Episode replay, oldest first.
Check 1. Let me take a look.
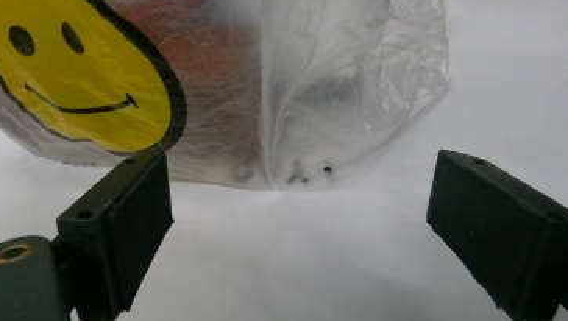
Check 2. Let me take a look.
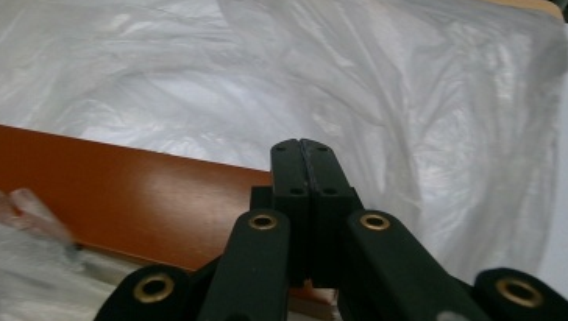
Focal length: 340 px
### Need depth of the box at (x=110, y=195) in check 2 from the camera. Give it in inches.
5.3

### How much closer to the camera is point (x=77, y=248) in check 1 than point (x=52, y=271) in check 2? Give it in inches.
2.2

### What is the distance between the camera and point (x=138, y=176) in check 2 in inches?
5.5

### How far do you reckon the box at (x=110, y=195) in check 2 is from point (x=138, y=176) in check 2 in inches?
0.5

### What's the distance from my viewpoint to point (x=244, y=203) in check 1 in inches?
6.4

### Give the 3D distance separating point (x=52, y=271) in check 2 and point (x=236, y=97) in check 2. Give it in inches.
6.6

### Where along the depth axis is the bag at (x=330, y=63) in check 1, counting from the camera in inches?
4.5

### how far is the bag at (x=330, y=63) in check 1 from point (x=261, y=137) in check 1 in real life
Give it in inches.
1.6

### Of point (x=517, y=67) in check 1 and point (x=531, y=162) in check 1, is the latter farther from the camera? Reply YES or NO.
NO.

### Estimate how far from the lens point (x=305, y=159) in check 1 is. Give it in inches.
6.0

